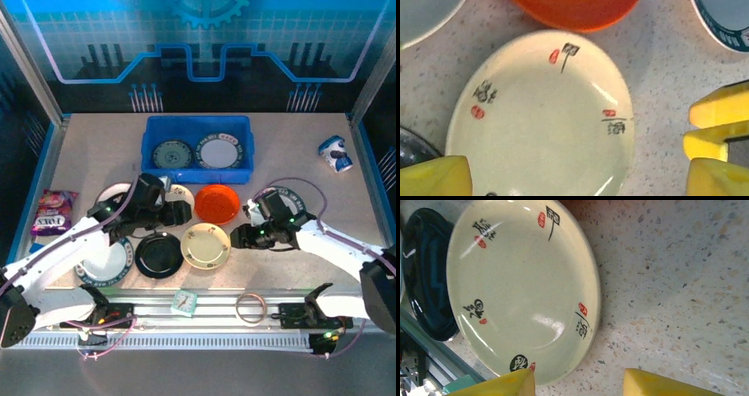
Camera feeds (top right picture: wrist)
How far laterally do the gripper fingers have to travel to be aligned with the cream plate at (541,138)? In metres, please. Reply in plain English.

The side offset from the fingertips to the cream plate at (541,138) works out to 0.027 m to the left.

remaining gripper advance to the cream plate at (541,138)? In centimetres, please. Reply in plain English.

To be level with the cream plate at (541,138), the gripper must still advance 13.5 cm.

